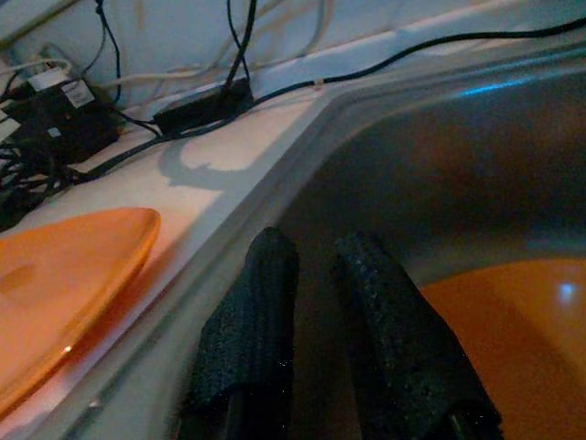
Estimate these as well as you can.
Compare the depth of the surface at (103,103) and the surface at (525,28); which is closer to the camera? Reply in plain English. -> It looks like the surface at (525,28) is nearer.
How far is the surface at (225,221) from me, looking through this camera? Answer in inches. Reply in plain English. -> 9.3 inches, roughly.
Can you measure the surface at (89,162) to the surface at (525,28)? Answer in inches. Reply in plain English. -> I get 21.3 inches.
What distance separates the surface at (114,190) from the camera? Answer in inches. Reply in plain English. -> Maybe 15.1 inches.
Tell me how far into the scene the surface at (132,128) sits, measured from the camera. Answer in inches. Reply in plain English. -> Somewhere near 22.8 inches.
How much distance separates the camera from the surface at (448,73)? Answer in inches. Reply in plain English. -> Looks like 12.1 inches.
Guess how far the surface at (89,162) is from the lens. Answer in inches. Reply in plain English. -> The depth is 20.6 inches.
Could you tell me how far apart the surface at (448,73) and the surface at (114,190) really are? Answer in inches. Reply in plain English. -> Best guess: 13.4 inches.
